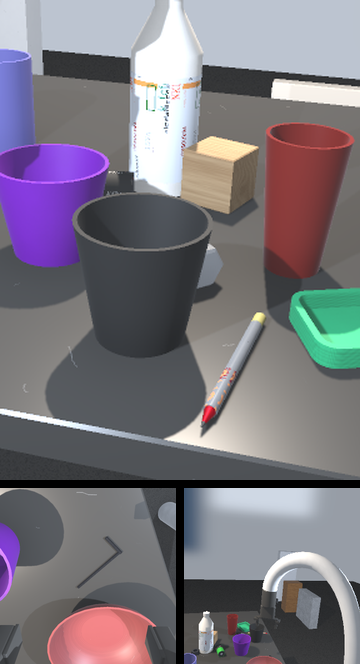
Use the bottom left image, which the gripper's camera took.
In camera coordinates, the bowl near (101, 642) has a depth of 33.9 cm.
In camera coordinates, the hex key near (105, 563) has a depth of 27.0 cm.
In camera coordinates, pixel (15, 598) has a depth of 30.0 cm.
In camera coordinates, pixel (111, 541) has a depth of 25.7 cm.
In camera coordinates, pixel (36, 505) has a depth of 23.7 cm.
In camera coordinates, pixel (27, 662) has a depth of 36.7 cm.
